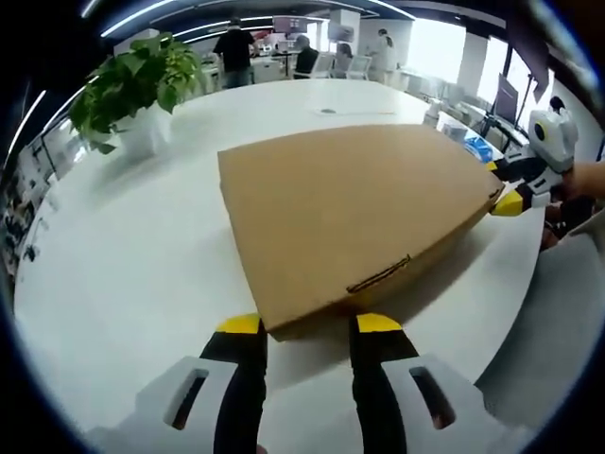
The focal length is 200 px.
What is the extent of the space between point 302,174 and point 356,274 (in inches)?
3.10

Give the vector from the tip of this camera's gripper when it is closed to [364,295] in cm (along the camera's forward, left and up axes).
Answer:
(-2.7, -3.1, 1.4)

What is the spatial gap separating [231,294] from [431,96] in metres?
5.064

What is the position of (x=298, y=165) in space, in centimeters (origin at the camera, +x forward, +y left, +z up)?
(14.3, 0.8, 4.5)

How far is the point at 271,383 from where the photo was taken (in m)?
0.120

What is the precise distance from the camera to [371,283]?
0.092 metres

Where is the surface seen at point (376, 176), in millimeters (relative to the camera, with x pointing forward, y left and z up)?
(140, -50, 36)

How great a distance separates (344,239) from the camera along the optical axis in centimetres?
10.3

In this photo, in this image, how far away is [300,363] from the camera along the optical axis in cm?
13.3

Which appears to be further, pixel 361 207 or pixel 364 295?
pixel 361 207

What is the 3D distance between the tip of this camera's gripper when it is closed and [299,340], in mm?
50

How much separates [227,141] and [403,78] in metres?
4.814

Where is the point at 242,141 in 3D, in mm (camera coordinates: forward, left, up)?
(356, 133, 166)

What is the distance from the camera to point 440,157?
173 mm

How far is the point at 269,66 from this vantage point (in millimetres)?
2182

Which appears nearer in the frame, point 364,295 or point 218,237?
point 364,295

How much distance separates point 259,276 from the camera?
89 mm

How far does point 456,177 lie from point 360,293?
0.509ft

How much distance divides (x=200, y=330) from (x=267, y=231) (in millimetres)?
126

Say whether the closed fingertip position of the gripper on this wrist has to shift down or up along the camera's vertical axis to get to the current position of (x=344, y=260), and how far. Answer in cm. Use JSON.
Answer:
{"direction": "up", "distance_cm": 3.3}

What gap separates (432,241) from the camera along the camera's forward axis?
106 mm

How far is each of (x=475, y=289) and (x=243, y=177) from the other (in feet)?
0.896

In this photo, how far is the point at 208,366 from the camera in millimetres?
53

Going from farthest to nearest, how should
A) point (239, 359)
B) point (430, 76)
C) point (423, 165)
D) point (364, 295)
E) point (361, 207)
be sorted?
point (430, 76), point (423, 165), point (361, 207), point (364, 295), point (239, 359)

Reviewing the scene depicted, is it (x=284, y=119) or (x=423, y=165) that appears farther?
(x=284, y=119)

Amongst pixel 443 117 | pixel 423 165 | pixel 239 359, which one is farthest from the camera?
pixel 443 117

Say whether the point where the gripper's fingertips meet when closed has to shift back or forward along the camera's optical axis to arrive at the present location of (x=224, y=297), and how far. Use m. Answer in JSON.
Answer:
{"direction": "forward", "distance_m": 0.042}
